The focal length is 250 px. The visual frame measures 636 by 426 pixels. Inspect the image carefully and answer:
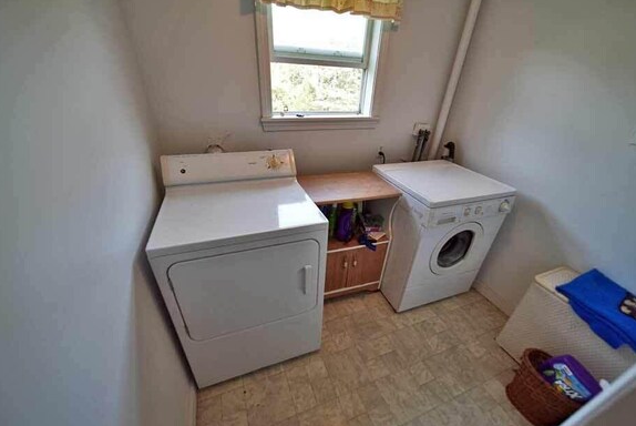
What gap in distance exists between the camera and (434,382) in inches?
57.2

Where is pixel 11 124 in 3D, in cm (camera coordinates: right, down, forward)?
(-56, -16, 48)

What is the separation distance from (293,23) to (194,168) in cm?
108

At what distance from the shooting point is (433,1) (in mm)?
1727

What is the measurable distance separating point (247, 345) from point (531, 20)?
8.33ft

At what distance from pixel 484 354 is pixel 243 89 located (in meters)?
2.34

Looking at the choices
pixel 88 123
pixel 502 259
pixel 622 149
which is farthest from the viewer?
pixel 502 259

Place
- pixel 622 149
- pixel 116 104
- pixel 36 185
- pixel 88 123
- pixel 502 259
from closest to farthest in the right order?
pixel 36 185
pixel 88 123
pixel 116 104
pixel 622 149
pixel 502 259

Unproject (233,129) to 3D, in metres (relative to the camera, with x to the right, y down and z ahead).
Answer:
(-0.56, -0.55, 1.69)

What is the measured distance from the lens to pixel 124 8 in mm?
1275

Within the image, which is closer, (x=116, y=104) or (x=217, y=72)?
(x=116, y=104)

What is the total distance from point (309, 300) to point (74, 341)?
968mm

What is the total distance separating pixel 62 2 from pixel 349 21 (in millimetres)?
1500

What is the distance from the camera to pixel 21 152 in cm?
49

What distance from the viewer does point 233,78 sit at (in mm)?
1565

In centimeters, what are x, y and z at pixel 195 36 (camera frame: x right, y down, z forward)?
(-67, -96, 142)

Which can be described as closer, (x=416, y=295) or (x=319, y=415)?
(x=319, y=415)

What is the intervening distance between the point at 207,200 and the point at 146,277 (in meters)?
0.47

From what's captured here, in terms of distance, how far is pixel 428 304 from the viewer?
1971 mm

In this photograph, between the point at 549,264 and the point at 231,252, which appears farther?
the point at 549,264

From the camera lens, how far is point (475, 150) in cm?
197

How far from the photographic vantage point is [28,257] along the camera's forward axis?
0.44 meters

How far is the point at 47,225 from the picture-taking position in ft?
1.66
